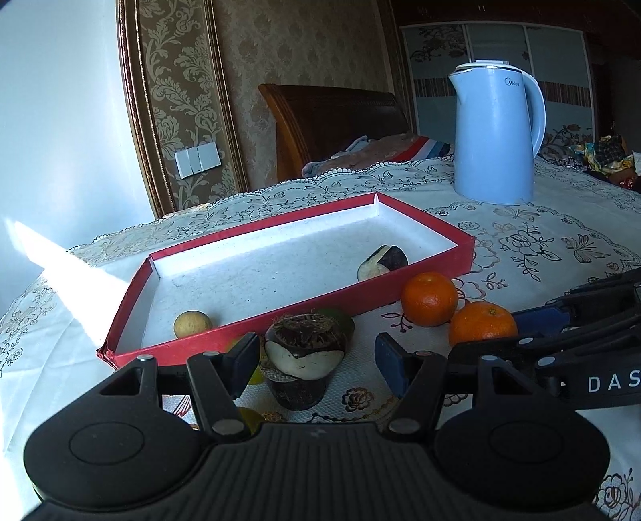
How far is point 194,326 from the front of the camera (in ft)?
0.695

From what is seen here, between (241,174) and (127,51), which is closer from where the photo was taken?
(127,51)

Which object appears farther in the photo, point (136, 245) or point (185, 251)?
point (136, 245)

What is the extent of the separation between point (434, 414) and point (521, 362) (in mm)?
69

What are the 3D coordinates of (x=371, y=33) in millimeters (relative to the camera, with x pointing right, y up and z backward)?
(483, 2046, -2014)

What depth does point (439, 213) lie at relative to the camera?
389 mm

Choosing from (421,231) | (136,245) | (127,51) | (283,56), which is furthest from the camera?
(283,56)

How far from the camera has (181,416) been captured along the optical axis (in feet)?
0.540

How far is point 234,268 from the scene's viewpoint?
33.6cm

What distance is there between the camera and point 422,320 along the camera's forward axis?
0.660 ft

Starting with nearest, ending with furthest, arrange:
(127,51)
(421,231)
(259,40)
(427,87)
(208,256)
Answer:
(421,231), (208,256), (127,51), (259,40), (427,87)

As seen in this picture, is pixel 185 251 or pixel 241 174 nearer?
pixel 185 251

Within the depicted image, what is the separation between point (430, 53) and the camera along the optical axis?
9.013ft

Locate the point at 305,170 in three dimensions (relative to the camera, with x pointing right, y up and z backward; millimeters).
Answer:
(-48, 406, -1223)

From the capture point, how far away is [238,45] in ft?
3.234

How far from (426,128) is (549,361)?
3850mm

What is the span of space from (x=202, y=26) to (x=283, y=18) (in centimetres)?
61.5

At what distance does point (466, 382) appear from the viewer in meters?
0.085

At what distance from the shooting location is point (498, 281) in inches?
9.25

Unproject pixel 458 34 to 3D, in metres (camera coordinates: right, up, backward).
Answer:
(1.669, 2.736, -2.441)

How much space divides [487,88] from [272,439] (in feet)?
1.625

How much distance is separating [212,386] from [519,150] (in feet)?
1.655

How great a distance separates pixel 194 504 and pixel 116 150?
37.50 inches
